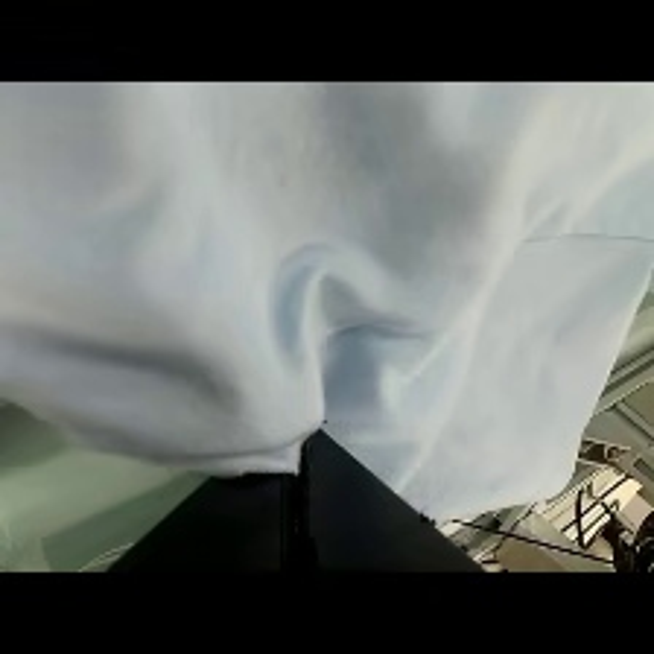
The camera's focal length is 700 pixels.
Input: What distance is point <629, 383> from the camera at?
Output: Roughly 373 millimeters
